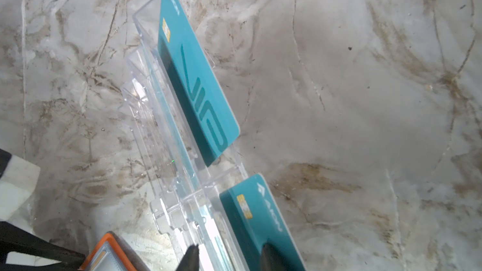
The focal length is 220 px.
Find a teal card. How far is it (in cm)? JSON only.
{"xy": [207, 112], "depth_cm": 11.0}
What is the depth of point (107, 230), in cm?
22.3
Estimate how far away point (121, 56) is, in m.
0.243
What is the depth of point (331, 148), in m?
0.181
